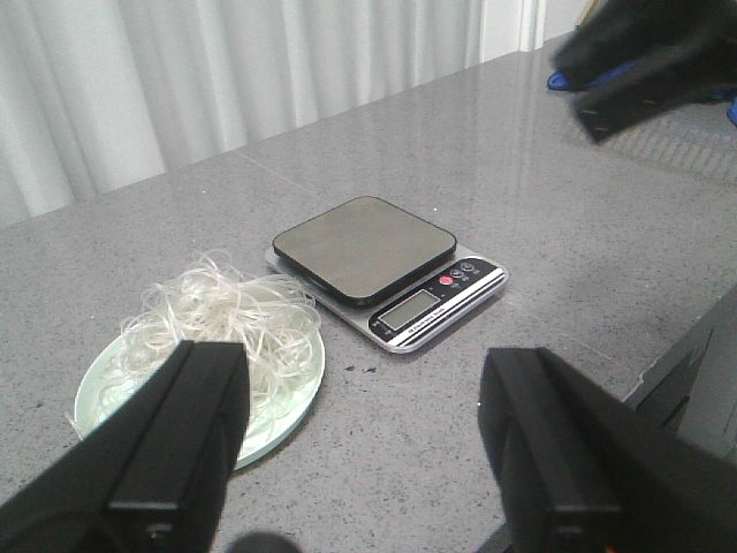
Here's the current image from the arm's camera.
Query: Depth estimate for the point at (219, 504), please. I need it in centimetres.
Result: 9.3
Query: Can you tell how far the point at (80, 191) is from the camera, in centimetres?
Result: 75.3
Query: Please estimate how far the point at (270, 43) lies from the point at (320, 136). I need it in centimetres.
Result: 15.2
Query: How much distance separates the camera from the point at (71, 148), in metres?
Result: 0.737
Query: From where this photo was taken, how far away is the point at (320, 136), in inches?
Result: 34.4
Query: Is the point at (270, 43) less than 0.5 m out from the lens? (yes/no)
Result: no
